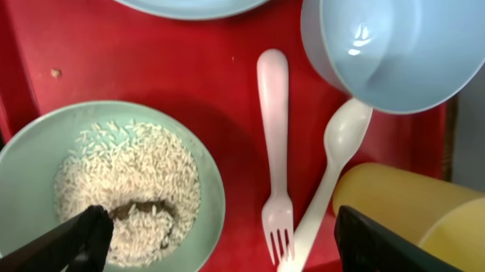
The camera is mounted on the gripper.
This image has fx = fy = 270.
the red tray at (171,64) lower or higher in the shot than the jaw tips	Higher.
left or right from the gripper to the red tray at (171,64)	Left.
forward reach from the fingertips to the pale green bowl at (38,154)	0.049 m.
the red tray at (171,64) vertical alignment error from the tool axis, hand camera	Up: 0.031 m.
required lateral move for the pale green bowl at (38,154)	Left.
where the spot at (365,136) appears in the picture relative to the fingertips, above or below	Above.
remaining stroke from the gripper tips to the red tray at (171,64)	0.104 m.
